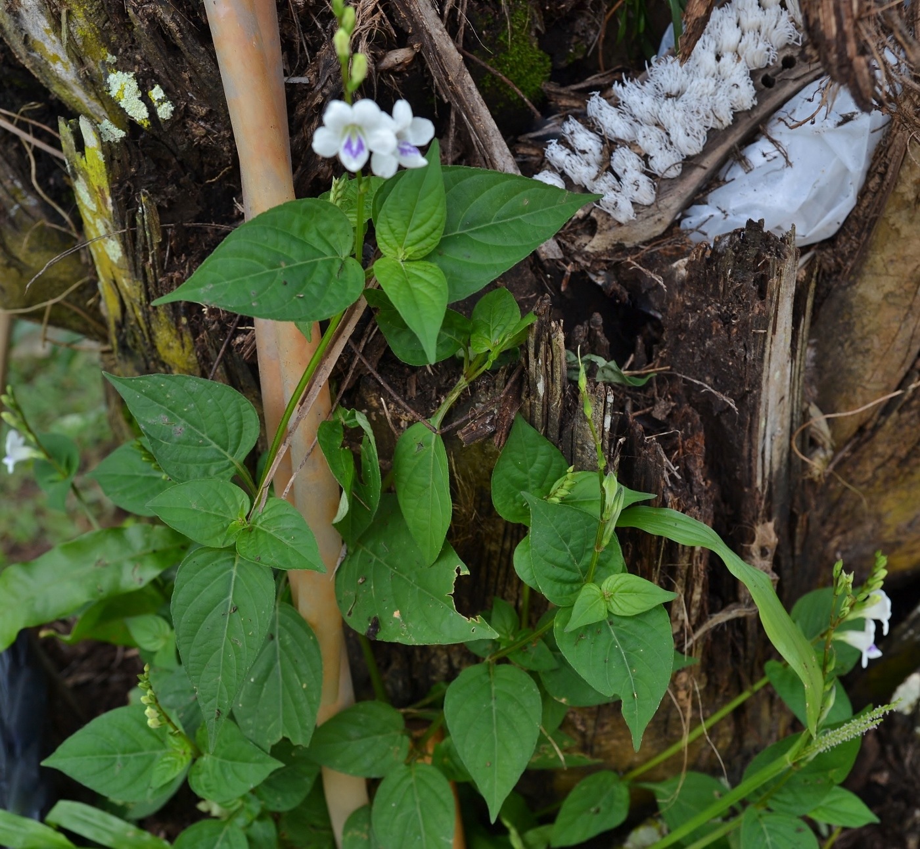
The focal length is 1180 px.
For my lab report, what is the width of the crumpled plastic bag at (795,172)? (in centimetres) Approximately 4.3 centimetres.
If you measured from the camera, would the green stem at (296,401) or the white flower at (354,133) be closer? It's the white flower.
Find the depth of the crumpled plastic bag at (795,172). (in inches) Estimated at 15.6 inches.
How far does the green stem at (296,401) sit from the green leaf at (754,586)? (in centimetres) Straight line: 15.0 centimetres.
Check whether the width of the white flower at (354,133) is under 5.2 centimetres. yes
